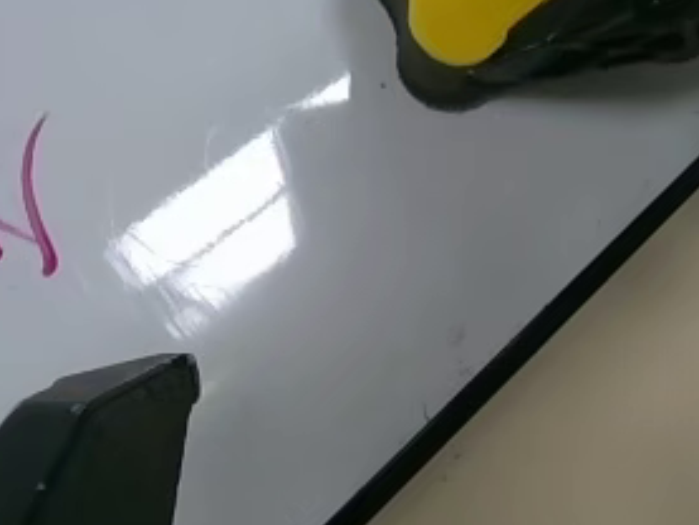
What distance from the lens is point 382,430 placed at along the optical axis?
0.543 feet

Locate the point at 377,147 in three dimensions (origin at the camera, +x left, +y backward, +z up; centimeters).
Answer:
(-0.5, -18.1, 2.1)

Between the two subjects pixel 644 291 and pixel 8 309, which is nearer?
pixel 8 309

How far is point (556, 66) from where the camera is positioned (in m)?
0.178

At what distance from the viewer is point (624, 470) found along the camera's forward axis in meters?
0.167

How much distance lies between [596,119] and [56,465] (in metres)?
0.149

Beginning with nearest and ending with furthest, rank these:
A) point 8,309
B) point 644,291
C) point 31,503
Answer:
point 31,503
point 8,309
point 644,291

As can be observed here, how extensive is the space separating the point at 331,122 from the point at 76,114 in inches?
1.68

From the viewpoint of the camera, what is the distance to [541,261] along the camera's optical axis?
0.184m

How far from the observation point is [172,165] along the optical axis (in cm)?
16.9

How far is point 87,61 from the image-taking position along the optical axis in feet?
0.555

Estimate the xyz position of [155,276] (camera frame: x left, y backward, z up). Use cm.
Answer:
(3.1, -16.3, -0.2)

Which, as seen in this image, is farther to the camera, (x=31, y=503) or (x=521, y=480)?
(x=521, y=480)

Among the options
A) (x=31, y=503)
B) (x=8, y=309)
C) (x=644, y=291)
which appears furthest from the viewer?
(x=644, y=291)

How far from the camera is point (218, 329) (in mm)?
163

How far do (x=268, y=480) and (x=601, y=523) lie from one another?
0.181 feet

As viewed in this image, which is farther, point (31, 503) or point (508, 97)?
point (508, 97)

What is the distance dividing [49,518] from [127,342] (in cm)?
9.0

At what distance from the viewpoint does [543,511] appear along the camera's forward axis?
16.3cm

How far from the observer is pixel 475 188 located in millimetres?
184

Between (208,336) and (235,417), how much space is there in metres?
0.014

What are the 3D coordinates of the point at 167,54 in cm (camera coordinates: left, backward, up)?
(3.0, -17.4, 3.5)

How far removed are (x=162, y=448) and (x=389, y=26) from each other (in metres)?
0.112
